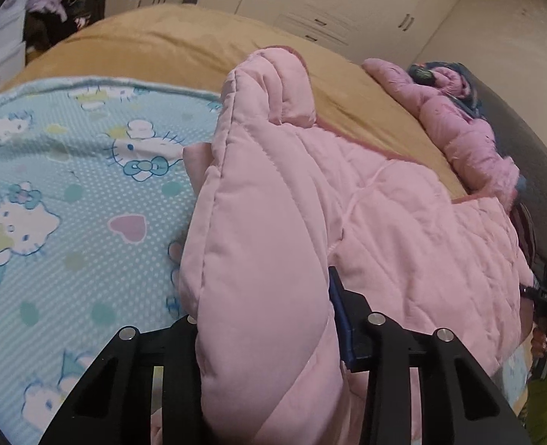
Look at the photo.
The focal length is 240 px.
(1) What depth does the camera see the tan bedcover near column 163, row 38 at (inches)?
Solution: Roughly 16.9 in
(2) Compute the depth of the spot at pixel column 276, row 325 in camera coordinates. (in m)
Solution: Roughly 0.066 m
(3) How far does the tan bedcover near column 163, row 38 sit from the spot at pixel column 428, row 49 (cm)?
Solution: Roughly 277.6 cm
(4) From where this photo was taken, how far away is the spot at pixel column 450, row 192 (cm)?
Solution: Roughly 59.6 cm
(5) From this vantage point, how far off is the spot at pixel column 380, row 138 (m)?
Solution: Roughly 0.525 m
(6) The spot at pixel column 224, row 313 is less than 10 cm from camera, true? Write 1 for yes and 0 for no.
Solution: 1
